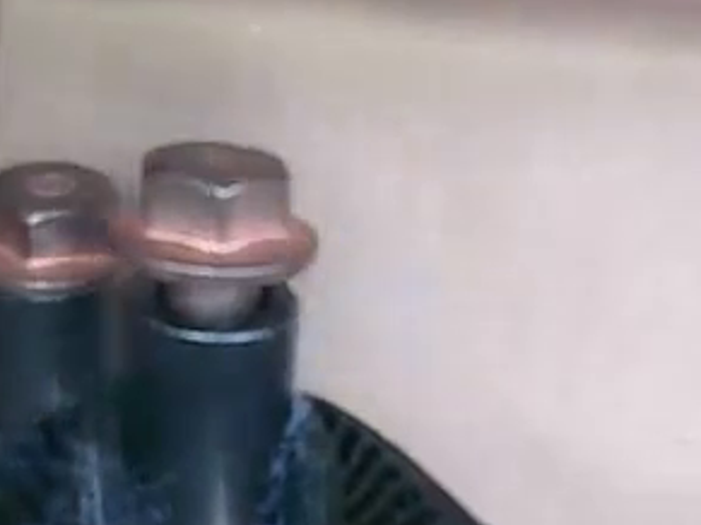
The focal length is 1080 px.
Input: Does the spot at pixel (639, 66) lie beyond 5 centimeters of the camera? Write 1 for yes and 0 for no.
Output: 1
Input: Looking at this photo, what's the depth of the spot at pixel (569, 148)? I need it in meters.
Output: I'd say 0.137 meters.
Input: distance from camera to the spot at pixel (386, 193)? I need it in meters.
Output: It's 0.138 meters away.
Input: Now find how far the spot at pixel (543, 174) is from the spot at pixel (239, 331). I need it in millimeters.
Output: approx 48 millimeters
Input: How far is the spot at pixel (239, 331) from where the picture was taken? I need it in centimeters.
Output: Depth: 11.0 centimeters.
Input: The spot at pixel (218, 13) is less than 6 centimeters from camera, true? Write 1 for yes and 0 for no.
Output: 0
